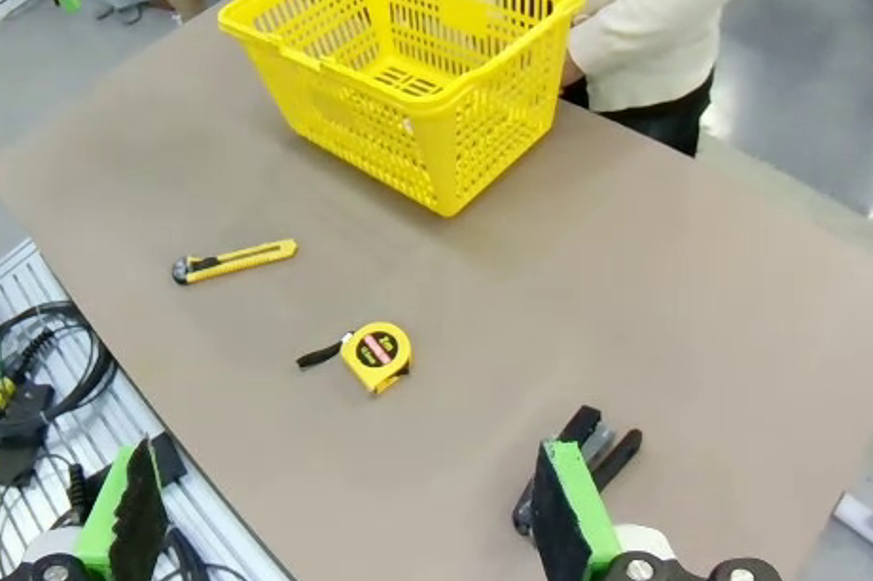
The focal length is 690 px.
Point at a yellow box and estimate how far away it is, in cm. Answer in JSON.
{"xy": [411, 55], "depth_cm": 90.7}
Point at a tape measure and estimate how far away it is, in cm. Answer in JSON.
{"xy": [374, 351], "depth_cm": 61.7}
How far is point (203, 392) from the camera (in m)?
0.650
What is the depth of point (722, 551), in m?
0.434
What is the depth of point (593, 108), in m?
0.871
